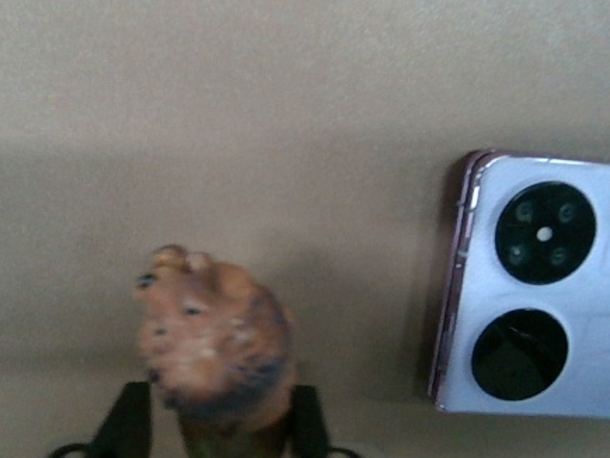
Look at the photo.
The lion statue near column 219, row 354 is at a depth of 11 cm.
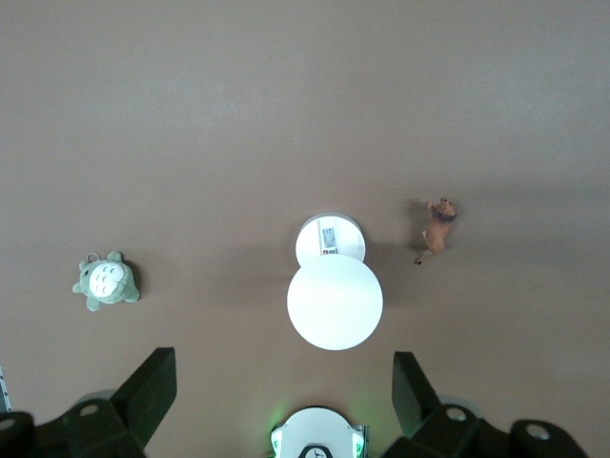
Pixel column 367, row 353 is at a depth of 71 cm.
